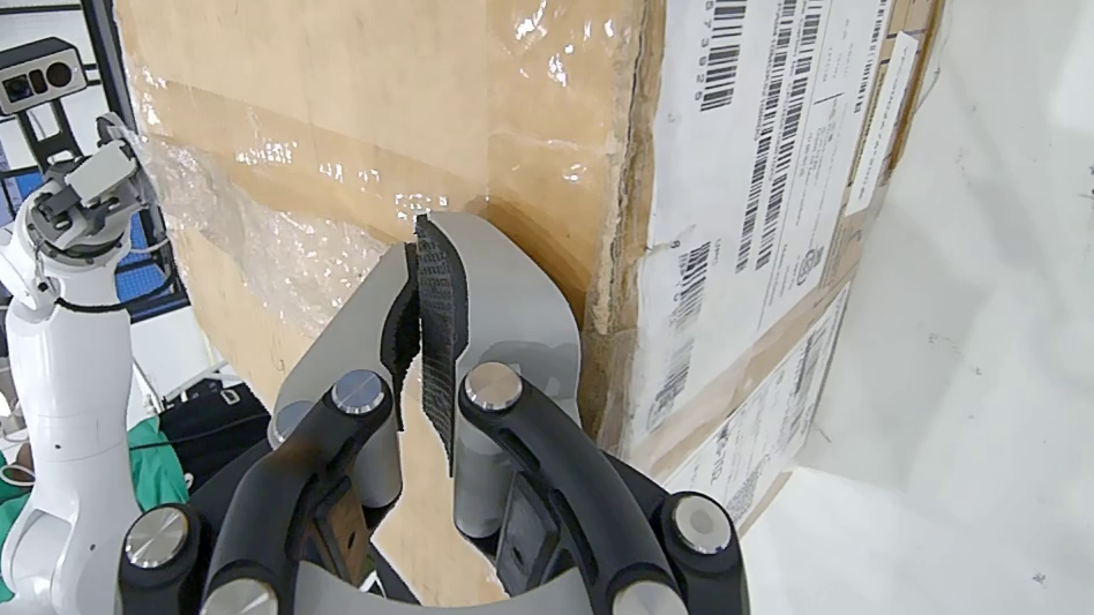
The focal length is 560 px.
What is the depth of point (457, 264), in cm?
9.6
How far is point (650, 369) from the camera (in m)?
0.103
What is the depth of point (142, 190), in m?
0.404
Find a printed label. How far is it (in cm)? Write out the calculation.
Location: (901, 66)
Opposite edges: (857, 211), (910, 34)
Size in the image = √((910 - 857)² + (211 - 34)²) = 185 px
Physical size ≈ 5.2 cm
Depth = focal length · physical size / size in the image = 560 · 5.2 / 185 = 15.7 cm
